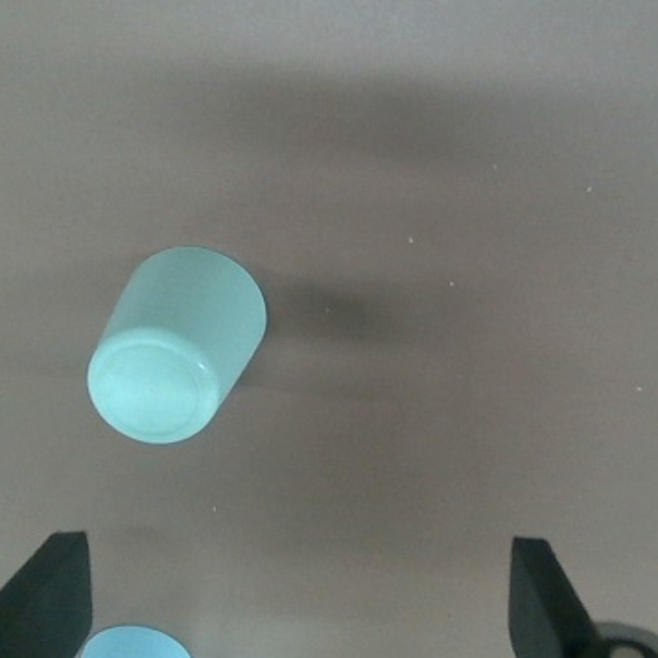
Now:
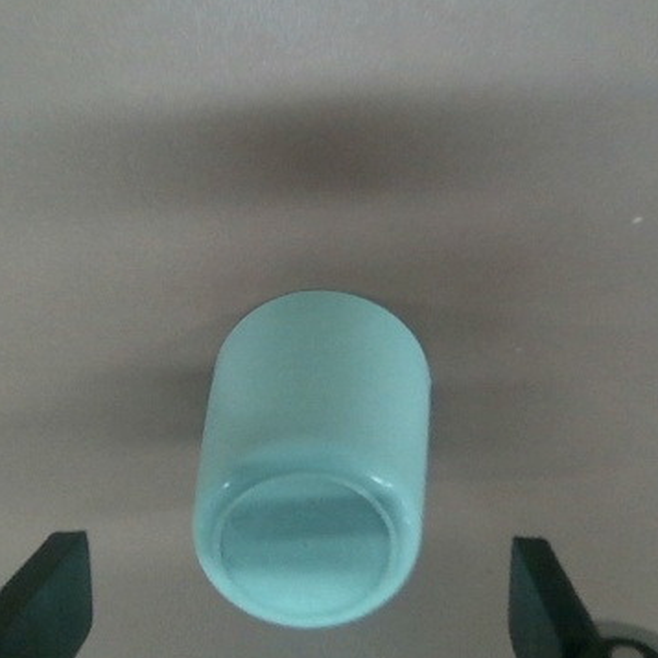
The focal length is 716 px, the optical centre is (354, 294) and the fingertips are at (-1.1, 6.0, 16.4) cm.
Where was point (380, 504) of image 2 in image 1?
[198, 378]
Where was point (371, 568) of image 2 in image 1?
[185, 412]
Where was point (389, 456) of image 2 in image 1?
[211, 355]
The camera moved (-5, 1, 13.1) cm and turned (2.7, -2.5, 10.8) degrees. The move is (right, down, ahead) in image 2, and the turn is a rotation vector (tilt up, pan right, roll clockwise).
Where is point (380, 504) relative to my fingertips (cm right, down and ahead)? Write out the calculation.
Match in image 1: (198, 378)
Lens distortion: small
Corrected for the turn = (198, 378) rotated by (-2.7, 2.5, -10.8) degrees = (251, 436)
Disparity in x = 251 - 380 = -129 px
Pixels from centre = 251 - 354 = -103 px
Depth = (focal length * move right - pixels from centre * move ahead) / disparity = (716 * (-5) - (-103) * 13.1) / (-129) = (-3580 - (-1349.3)) / (-129) = -2230.7 / (-129) = 17.3 cm
Right of the camera = (x - centre x) * depth / focal length = (380 - 354) * 17.3 / 716 = 0.6 cm
Down from the camera = (y - centre y) * depth / focal length = (504 - 294) * 17.3 / 716 = 5.1 cm
From the fingertips = (right, down, depth) - fingertips = (0.6, 5.1, 17.3) - (-1.1, 6.0, 16.4) = (1.7, -0.9, 0.9) cm
If I closed now, would that point be between the fingertips? maybe
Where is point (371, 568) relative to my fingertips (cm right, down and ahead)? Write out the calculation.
Match in image 1: (185, 412)
Lens distortion: small
Corrected for the turn = (185, 412) rotated by (-2.7, 2.5, -10.8) degrees = (244, 472)
Disparity in x = 244 - 371 = -127 px
Pixels from centre = 244 - 354 = -110 px
Depth = (focal length * move right - pixels from centre * move ahead) / disparity = (716 * (-5) - (-110) * 13.1) / (-127) = (-3580 - (-1441)) / (-127) = -2139 / (-127) = 16.8 cm
Right of the camera = (x - centre x) * depth / focal length = (371 - 354) * 16.8 / 716 = 0.4 cm
Down from the camera = (y - centre y) * depth / focal length = (568 - 294) * 16.8 / 716 = 6.4 cm
From the fingertips = (right, down, depth) - fingertips = (0.4, 6.4, 16.8) - (-1.1, 6.0, 16.4) = (1.5, 0.4, 0.4) cm
If I closed now, would that point be between the fingertips? yes
